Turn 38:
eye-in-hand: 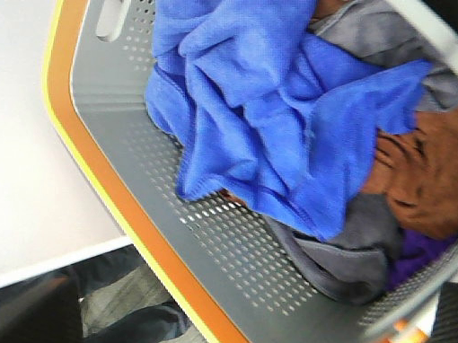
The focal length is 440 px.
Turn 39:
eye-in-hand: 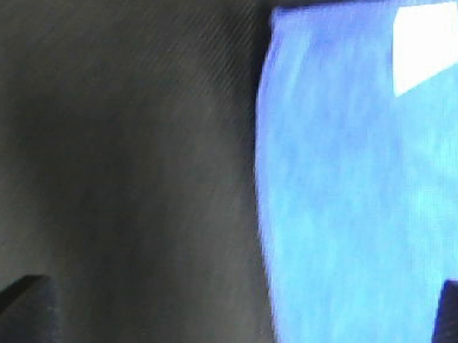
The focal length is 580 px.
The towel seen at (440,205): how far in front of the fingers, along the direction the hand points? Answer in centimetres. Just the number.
11.4

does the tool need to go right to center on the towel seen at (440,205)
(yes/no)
yes

